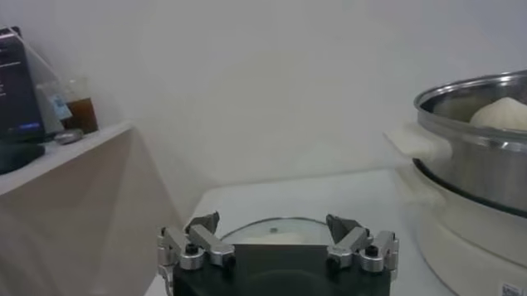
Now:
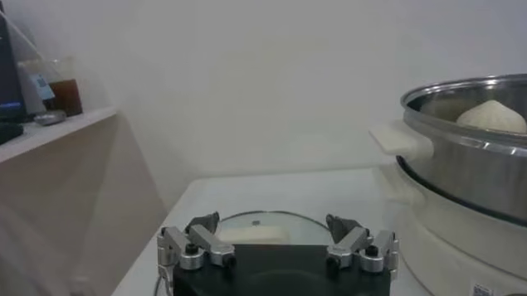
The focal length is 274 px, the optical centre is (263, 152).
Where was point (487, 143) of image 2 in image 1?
[506, 143]
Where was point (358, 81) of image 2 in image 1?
[367, 84]
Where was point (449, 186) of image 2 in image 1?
[469, 186]
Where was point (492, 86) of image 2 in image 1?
[506, 83]
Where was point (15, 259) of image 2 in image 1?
[37, 274]
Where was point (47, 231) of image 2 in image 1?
[67, 246]
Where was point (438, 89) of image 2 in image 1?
[451, 88]
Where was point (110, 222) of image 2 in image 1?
[128, 235]
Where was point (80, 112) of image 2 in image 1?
[96, 129]
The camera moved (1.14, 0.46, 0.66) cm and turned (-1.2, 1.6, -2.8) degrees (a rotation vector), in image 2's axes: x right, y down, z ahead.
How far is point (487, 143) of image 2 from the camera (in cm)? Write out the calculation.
Same point in image 1: (506, 143)
Lens distortion: small
Corrected for the turn = (506, 143) rotated by (1.2, -1.6, 2.8) degrees = (493, 149)
Parallax in x = 493 - 487 = 6 px, too small to triangulate
Depth by eye ~ 21.5 cm
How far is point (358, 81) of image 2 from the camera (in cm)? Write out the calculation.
Same point in image 1: (367, 84)
Lens distortion: small
Corrected for the turn = (367, 84) rotated by (1.2, -1.6, 2.8) degrees = (362, 84)
Parallax in x = 362 - 358 = 4 px, too small to triangulate
Depth by eye ~ 59.0 cm
